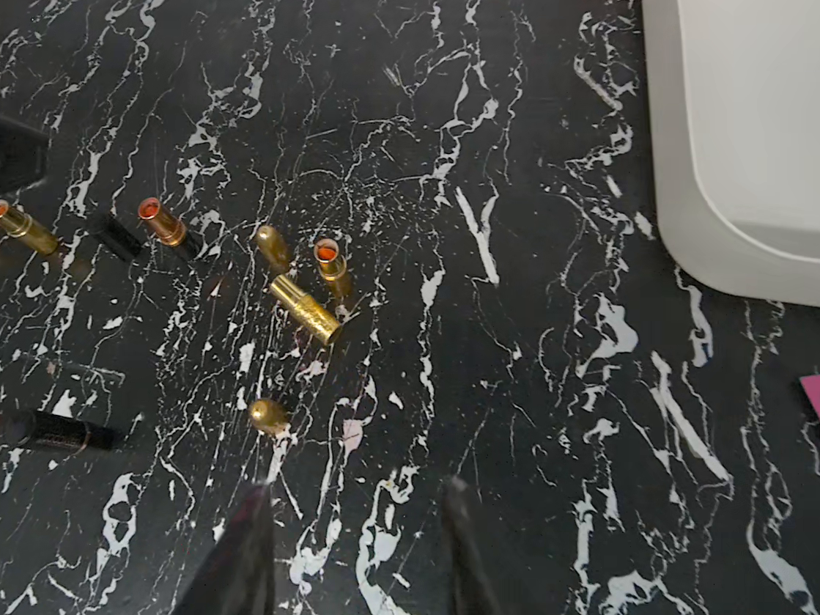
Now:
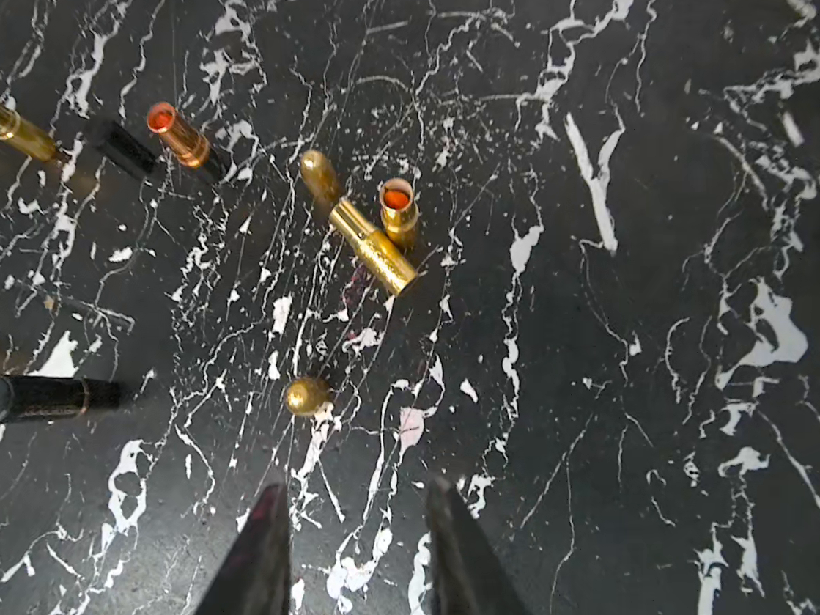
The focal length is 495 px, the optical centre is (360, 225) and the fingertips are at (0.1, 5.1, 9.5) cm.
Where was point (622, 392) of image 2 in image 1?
[510, 388]
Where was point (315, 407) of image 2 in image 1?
[276, 424]
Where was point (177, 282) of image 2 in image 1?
[160, 340]
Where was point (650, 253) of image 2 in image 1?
[523, 282]
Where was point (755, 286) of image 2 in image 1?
[598, 299]
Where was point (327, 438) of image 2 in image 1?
[286, 452]
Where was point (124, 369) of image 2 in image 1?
[116, 416]
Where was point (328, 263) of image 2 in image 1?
[282, 313]
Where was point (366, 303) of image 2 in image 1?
[313, 341]
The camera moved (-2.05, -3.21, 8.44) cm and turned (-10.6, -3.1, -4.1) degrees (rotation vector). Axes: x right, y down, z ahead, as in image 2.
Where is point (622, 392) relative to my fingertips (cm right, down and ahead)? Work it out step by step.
Match in image 1: (510, 388)
Lens distortion: small
Without the rotation = (510, 388) rotated by (10.6, 3.1, 4.1) degrees = (524, 304)
Parallax in x = 524 - 622 = -98 px
Pixels from centre = 524 - 360 = 164 px
Depth = (focal length * move right - pixels from centre * move ahead) / parallax = (495 * (-2.05) - 164 * 8.44) / (-98) = (-1014.75 - 1384.16) / (-98) = -2398.91 / (-98) = 24.5 cm
Right of the camera ~ 13.1 cm
Down from the camera ~ 7.7 cm
From the fingertips = (right, down, depth) - fingertips = (13.1, 7.7, 24.5) - (0.1, 5.1, 9.5) = (13.0, 2.6, 15.0) cm
Would closing now pinch that exact spot? no
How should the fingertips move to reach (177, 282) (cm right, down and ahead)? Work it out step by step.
Match in image 1: (160, 340)
Lens distortion: small, but non-square pixels can throw off triangulation
Depth ~ 30.1 cm
Right of the camera ~ -11.1 cm
Down from the camera ~ 3.2 cm
From the fingertips = (right, down, depth) - fingertips = (-11.1, 3.2, 30.1) - (0.1, 5.1, 9.5) = (-11.2, -1.9, 20.6) cm
Would closing now pinch that exact spot? no
